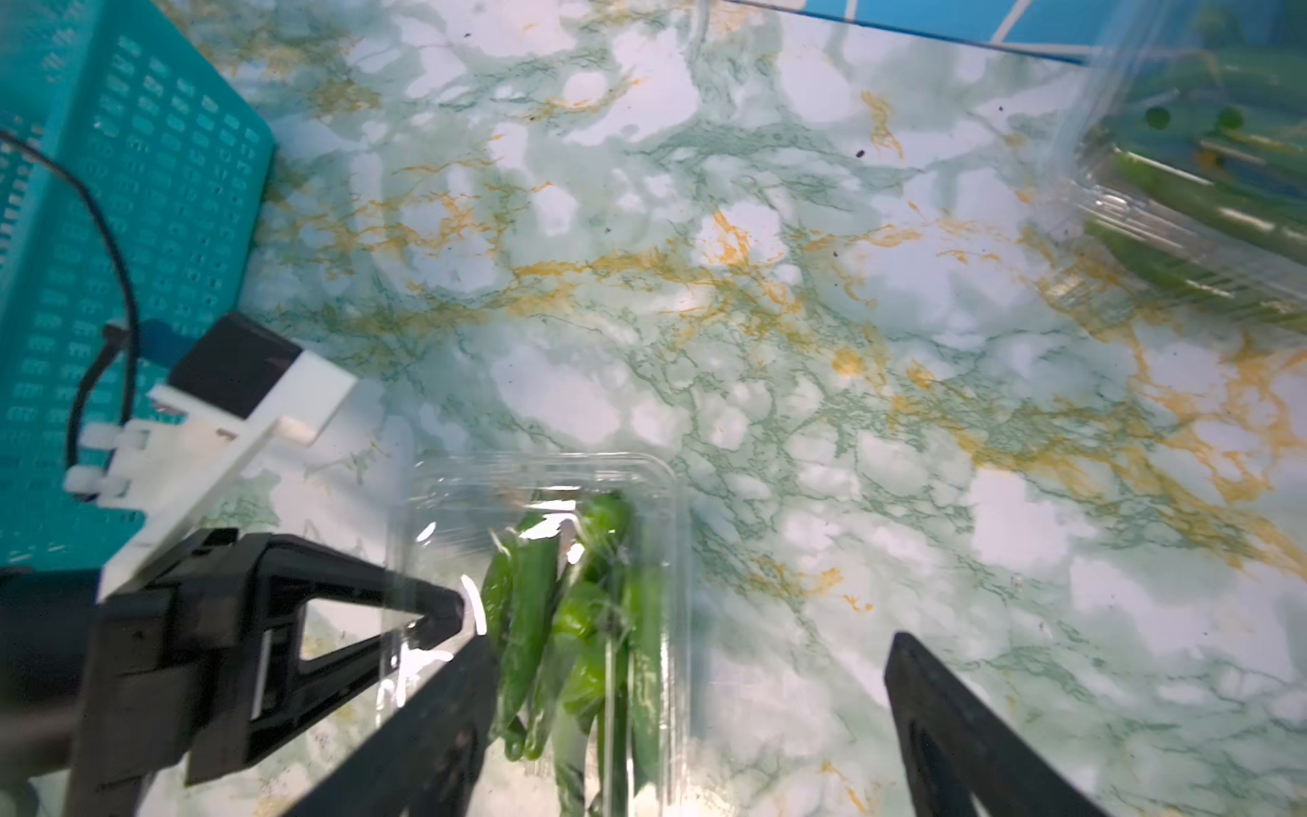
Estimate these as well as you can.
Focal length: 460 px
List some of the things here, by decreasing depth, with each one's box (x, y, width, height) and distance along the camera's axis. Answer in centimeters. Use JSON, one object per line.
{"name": "clear plastic container", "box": [379, 454, 311, 363], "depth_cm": 23.7}
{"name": "green chili pepper", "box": [494, 513, 65, 221], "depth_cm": 23.5}
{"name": "green chili pepper", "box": [481, 536, 32, 119], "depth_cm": 23.4}
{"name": "green chili pepper", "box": [624, 567, 38, 217], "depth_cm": 23.4}
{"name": "green chili pepper", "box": [504, 717, 22, 44], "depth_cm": 21.9}

